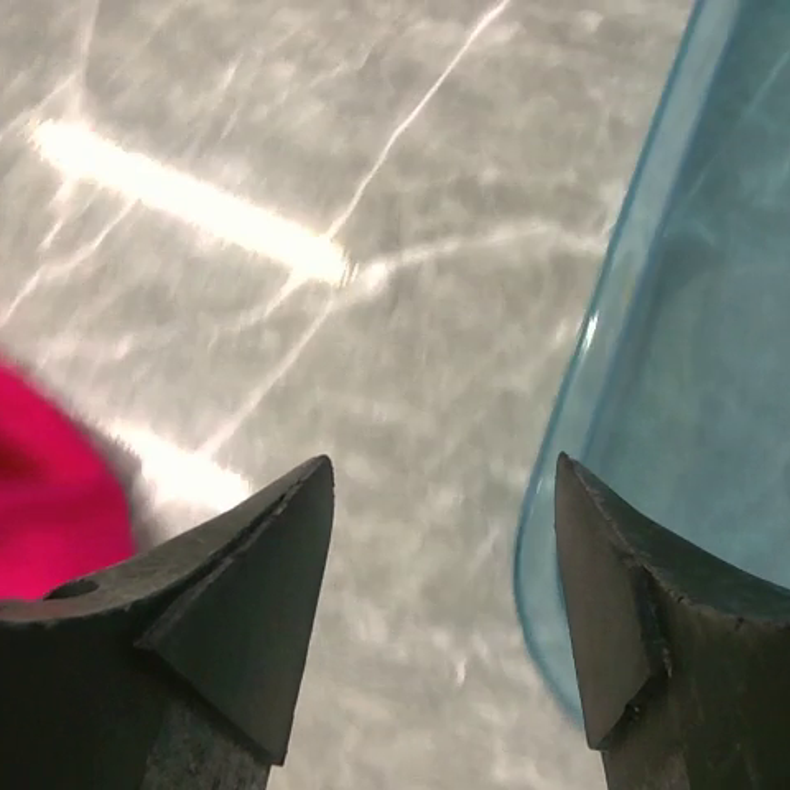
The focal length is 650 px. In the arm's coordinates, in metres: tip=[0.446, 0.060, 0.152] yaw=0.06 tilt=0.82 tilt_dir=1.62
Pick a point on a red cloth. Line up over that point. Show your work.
Red cloth: pixel (25, 502)
Going straight down, the gripper lands at: (452, 416)
Error right in the picture ≈ -0.164 m
Error up in the picture ≈ -0.030 m
Picture right, in the arm's axes = (cos(yaw), sin(yaw)) = (cos(0.06), sin(0.06)) = (0.998, 0.060)
Picture up, in the arm's axes = (-sin(yaw), cos(yaw)) = (-0.060, 0.998)
Move = error right × picture right + error up × picture up = -0.164 × (0.998, 0.060) + (-0.030) × (-0.060, 0.998) = (-0.162, -0.040) m
Target = tip + move = (0.446, 0.060) + (-0.162, -0.040) = (0.284, 0.020) m
Distance to move = √((-0.162)² + (-0.040)²) = 0.167 m
Lined up already (within 0.02 m)? 0.167 ≥ 0.02, so no
